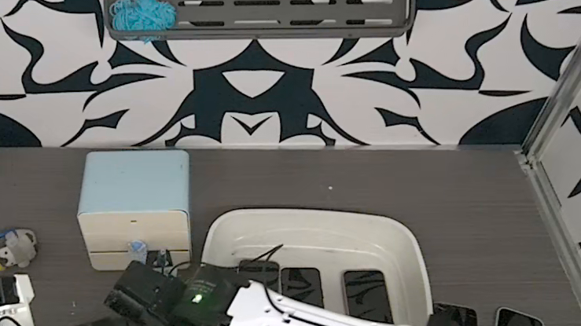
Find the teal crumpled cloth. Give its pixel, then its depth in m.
(145, 15), 0.922 m
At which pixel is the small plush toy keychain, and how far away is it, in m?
(13, 249), 1.014 m
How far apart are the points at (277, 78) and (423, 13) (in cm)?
27.9
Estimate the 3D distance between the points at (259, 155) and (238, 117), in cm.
9.6
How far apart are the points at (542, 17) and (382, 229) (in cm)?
46.3
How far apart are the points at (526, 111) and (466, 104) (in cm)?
12.2
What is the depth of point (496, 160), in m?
1.239
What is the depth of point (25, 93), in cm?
115.9
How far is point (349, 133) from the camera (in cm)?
124.5
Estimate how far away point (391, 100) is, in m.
1.182
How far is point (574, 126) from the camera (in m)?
1.146
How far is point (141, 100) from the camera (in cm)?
116.3
